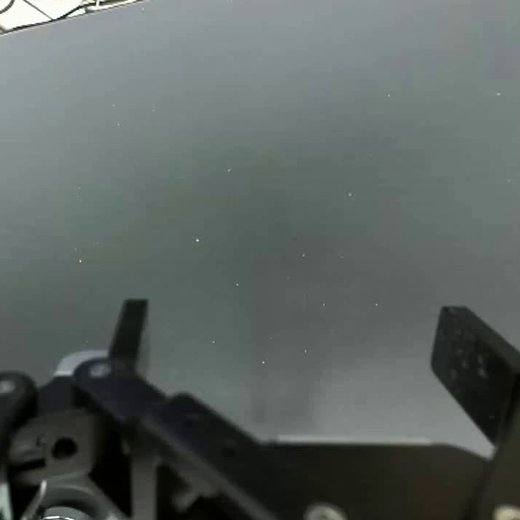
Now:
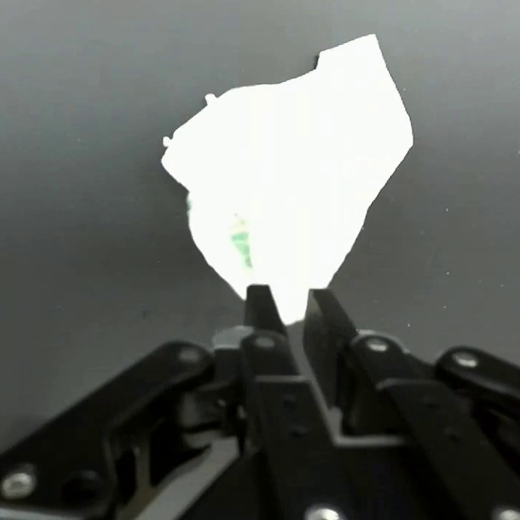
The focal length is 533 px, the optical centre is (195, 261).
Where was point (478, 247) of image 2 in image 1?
[340, 277]
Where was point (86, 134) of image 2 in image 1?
out of view
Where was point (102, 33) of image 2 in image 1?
out of view
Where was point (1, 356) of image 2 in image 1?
out of view
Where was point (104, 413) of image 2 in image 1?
on the gripper
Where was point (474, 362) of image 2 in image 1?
on the gripper
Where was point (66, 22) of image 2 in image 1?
out of view
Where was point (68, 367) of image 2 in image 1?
hidden
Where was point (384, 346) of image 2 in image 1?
on the gripper
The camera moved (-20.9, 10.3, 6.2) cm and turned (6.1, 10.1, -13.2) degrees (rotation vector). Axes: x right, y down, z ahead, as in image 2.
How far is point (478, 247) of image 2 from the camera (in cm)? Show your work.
In image 1: (340, 277)
Lens distortion: small
Without the rotation = (340, 277) rotated by (-6.1, -10.1, 13.2) degrees = (231, 354)
Shift in x = 231 - 478 = -247 px
Pixels from centre = 231 - 195 = 36 px
Depth = (focal length · move right - pixels from centre · move ahead) / shift = (533 · (-20.9) - 36 · 6.2) / (-247) = (-11139.7 - 223.2) / (-247) = -11362.9 / (-247) = 46.0 cm
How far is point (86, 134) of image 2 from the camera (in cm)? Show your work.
In image 1: out of view, so can't triangulate
Estimated depth ≈ 43.5 cm
